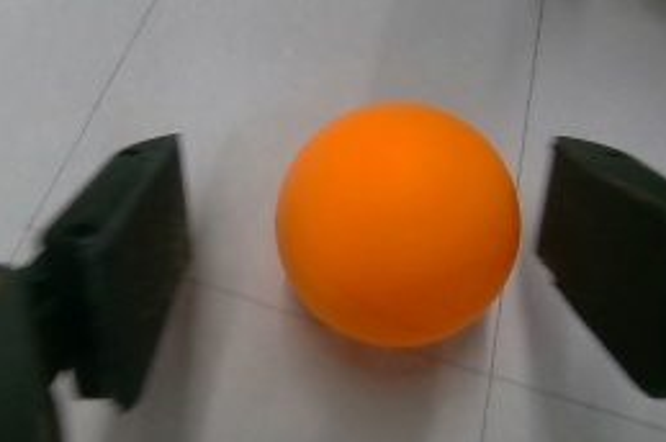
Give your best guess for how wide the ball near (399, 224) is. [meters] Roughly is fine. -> 0.04 meters.
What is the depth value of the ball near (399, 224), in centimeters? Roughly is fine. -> 8 centimeters.
